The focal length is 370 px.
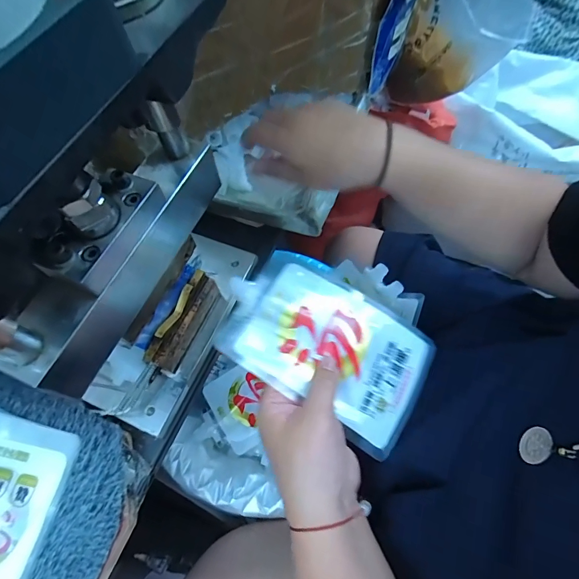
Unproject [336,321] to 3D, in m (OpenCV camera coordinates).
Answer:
(0.044, 0.029, 0.343)

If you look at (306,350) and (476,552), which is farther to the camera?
(306,350)

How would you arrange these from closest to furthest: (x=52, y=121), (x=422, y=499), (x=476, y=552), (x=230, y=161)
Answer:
(x=52, y=121) → (x=476, y=552) → (x=422, y=499) → (x=230, y=161)

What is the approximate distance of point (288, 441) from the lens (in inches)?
11.29

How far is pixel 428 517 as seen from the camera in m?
0.296

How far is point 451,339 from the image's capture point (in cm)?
39.6

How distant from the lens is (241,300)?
0.342 metres

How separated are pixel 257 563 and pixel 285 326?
0.866ft

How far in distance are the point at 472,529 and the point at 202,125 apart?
444mm

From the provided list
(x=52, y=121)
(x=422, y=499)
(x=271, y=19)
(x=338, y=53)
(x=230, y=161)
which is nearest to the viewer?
(x=52, y=121)

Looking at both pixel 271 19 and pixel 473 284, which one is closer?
pixel 271 19

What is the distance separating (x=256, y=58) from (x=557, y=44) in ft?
2.789

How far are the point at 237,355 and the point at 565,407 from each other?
0.828ft

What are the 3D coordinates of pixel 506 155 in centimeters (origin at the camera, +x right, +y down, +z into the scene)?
(44.4, -27.4, 74.8)

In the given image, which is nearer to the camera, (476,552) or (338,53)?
(476,552)

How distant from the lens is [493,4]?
0.543 m

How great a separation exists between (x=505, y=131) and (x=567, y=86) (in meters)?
0.239

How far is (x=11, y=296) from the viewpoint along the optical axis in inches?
5.65

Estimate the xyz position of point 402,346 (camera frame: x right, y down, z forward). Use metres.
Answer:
(0.108, 0.054, 0.354)

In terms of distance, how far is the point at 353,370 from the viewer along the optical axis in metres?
0.328

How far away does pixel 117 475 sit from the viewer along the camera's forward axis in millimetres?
335

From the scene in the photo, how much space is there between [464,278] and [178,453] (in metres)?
0.465

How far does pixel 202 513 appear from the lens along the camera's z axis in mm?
497
